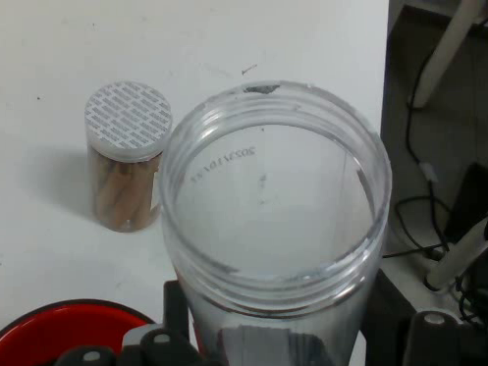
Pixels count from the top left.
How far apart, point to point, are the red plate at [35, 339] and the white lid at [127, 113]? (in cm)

17.3 cm.

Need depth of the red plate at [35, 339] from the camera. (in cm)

41.5 cm.

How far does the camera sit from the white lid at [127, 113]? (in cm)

42.9 cm.

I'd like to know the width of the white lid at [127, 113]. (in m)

0.061 m.

